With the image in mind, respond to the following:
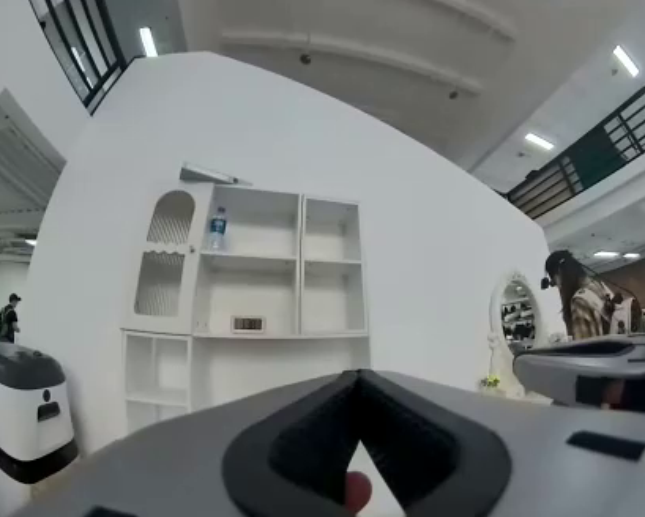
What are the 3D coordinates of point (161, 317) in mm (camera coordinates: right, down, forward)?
(-590, 218, 792)

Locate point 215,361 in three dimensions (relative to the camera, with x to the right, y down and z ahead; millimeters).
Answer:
(-505, 481, 1039)

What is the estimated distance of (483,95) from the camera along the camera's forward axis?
3.559 m

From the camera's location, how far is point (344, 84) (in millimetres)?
3762

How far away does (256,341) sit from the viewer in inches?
43.33

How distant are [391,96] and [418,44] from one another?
108.9 centimetres

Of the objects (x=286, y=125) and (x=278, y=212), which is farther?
(x=286, y=125)

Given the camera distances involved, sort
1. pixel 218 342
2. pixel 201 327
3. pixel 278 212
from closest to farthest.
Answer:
pixel 201 327 < pixel 218 342 < pixel 278 212

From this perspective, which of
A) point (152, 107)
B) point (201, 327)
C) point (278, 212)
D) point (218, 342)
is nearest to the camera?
point (201, 327)

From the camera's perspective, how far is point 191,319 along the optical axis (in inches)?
32.16

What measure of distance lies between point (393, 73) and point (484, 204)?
348.3 cm

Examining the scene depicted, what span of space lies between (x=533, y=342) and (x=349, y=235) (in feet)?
5.250

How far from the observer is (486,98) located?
3.493 metres

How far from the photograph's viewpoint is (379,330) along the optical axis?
118.1 cm

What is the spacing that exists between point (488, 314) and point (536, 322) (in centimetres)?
53.4

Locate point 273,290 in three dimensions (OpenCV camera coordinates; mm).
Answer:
(-238, 157, 1153)

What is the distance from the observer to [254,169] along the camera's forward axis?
135.0 cm

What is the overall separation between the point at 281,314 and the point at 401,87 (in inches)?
182.79

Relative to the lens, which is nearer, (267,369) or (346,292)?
(267,369)

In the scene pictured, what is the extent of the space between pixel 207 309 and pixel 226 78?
1795mm

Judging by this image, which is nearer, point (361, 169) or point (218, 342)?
point (218, 342)

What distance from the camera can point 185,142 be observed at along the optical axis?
1338 mm

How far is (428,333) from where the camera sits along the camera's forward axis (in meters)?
1.219
